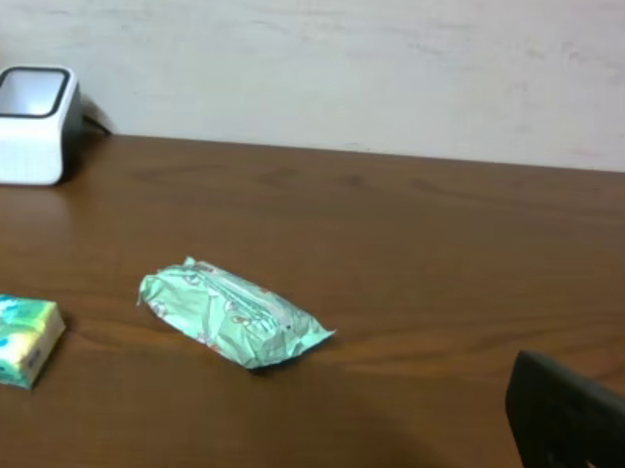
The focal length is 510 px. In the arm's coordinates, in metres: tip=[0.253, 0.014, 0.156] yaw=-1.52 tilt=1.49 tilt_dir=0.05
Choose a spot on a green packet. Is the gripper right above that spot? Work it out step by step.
Green packet: pixel (226, 313)
Where the gripper would land: below the image
Error right in the image ≈ -0.006 m
Error up in the image ≈ 0.175 m
Image right, in the arm's axes = (cos(yaw), sin(yaw)) = (cos(-1.52), sin(-1.52)) = (0.051, -0.999)
Image up, in the arm's axes = (-sin(yaw), cos(yaw)) = (0.999, 0.051)
Move = error right × image right + error up × image up = -0.006 × (0.051, -0.999) + 0.175 × (0.999, 0.051) = (0.175, 0.015) m
Target = tip + move = (0.253, 0.014) + (0.175, 0.015) = (0.428, 0.029) m
Length of the move = √(0.175² + 0.015²) = 0.176 m
Lined up (within 0.02 m)? 0.176 ≥ 0.02, so no
